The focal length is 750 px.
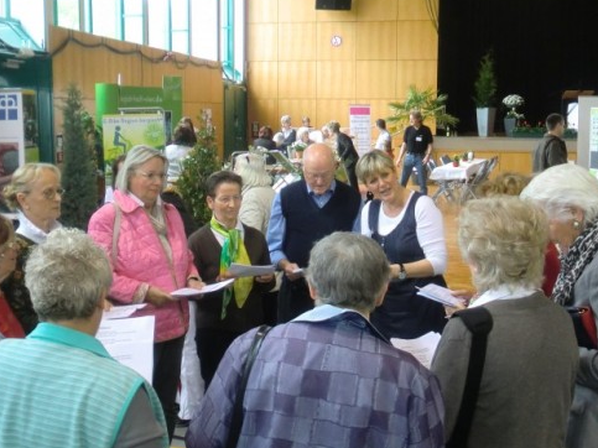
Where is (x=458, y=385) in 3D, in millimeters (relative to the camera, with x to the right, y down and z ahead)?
(337, 341, 1589)

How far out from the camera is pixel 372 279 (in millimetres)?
1575

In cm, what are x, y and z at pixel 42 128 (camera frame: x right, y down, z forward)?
(-301, -113, 877)

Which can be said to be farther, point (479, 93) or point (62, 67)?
point (479, 93)

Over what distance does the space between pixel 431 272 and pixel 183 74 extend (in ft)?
37.5

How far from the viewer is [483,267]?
1.69 metres

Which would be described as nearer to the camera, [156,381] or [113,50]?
[156,381]

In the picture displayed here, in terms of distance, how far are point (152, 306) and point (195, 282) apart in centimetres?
23

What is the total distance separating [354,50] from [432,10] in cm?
187

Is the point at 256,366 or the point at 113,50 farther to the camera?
the point at 113,50

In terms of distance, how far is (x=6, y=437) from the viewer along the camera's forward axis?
1.40m

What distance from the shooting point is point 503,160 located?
49.7ft

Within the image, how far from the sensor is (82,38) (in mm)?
10113

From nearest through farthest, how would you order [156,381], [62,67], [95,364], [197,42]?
1. [95,364]
2. [156,381]
3. [62,67]
4. [197,42]

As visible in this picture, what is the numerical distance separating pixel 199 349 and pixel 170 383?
0.39 m

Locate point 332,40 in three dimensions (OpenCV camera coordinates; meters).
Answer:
(0.75, -4.13, 16.82)

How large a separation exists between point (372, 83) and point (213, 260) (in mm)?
14016

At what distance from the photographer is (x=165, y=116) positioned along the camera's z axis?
29.8 feet

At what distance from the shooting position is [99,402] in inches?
52.2

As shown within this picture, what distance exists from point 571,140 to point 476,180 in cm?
347

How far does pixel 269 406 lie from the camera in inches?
58.5

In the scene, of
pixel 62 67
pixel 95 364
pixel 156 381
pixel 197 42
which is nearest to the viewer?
pixel 95 364

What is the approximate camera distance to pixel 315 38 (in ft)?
55.4
